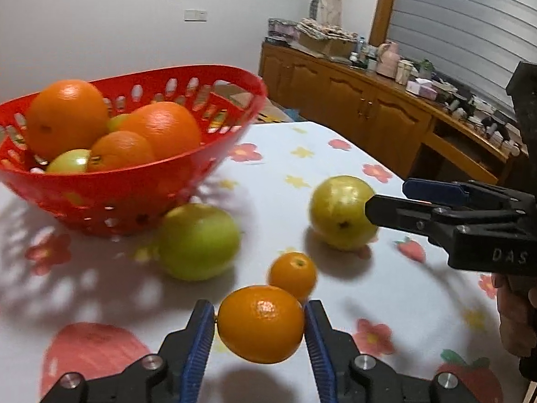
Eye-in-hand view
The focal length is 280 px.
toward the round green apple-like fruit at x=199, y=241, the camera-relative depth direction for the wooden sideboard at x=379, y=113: closer
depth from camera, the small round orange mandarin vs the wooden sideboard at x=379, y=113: closer
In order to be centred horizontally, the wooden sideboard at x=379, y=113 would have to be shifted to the left.
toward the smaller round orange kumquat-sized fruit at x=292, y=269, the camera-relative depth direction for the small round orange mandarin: farther
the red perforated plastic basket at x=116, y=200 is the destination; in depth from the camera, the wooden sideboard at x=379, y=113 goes closer
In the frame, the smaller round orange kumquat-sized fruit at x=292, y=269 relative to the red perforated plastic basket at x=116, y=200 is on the right.
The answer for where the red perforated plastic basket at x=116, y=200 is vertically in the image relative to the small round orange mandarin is up.
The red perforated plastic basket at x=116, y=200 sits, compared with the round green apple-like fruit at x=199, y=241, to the left in the photo.
